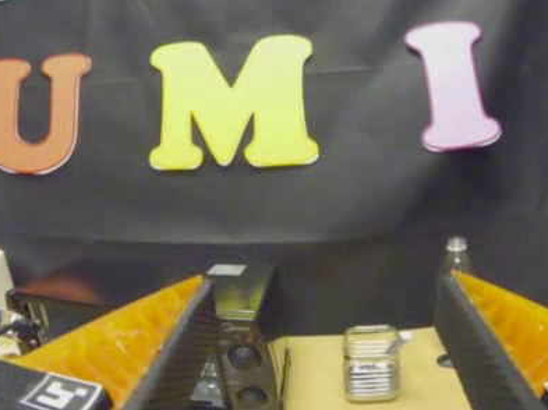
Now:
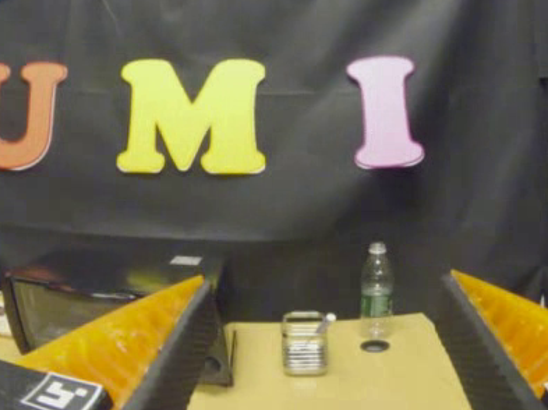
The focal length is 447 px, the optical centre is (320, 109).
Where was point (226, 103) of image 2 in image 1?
[269, 85]
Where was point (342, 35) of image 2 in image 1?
[395, 3]
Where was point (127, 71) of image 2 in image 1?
[157, 57]
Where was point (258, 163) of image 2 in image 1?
[310, 152]
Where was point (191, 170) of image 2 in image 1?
[234, 164]
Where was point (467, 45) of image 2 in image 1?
[536, 7]
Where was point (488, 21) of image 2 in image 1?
out of view
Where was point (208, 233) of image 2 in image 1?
[256, 235]
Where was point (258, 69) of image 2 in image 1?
[303, 45]
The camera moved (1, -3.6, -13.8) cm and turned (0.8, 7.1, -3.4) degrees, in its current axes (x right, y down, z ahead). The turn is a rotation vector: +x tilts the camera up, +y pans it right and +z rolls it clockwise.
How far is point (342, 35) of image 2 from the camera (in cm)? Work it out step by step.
Same point in image 1: (395, 3)
Lens distortion: too large to triangulate
Estimated depth ≈ 112.8 cm
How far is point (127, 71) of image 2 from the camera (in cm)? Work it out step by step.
Same point in image 1: (157, 57)
Lens distortion: too large to triangulate
Estimated depth ≈ 104.1 cm
